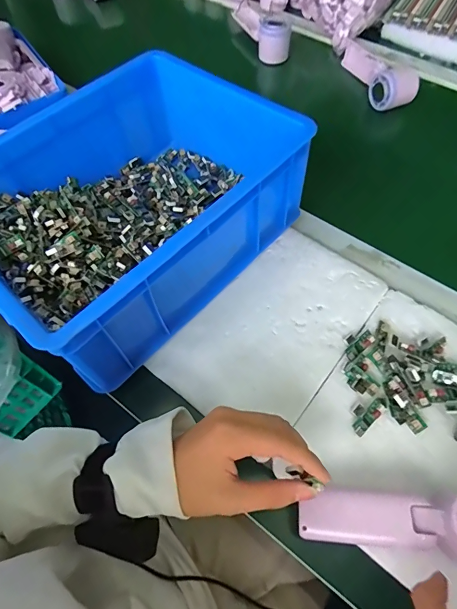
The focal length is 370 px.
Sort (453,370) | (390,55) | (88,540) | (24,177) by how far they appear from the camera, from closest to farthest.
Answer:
(88,540), (453,370), (24,177), (390,55)

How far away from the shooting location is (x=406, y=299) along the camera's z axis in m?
0.429

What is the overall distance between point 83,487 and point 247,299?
24.2cm

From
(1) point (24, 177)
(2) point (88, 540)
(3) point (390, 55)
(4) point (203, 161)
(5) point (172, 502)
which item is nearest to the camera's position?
(5) point (172, 502)

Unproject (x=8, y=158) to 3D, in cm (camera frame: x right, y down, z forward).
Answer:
(-24.0, -15.9, 40.7)

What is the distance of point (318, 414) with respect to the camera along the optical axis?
14.59 inches

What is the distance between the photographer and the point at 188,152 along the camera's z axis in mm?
532

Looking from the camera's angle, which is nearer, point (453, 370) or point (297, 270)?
point (453, 370)

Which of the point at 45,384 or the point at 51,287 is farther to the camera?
the point at 45,384

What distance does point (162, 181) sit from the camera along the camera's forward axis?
485mm

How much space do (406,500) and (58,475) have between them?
0.283 metres

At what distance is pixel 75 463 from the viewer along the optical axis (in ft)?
0.993

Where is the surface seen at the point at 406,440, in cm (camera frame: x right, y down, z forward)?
(17.1, 13.1, 35.8)

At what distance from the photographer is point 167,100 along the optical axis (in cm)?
49.5

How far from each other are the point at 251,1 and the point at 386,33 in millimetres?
300

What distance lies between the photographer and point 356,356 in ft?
1.276

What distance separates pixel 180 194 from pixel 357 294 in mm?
250

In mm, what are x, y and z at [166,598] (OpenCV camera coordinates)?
(-62, 293, 371)

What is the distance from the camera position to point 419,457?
0.350 m

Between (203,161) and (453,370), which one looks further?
(203,161)

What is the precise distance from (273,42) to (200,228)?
0.530 metres

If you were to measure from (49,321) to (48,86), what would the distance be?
0.471m

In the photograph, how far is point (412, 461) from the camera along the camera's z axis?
0.350 m
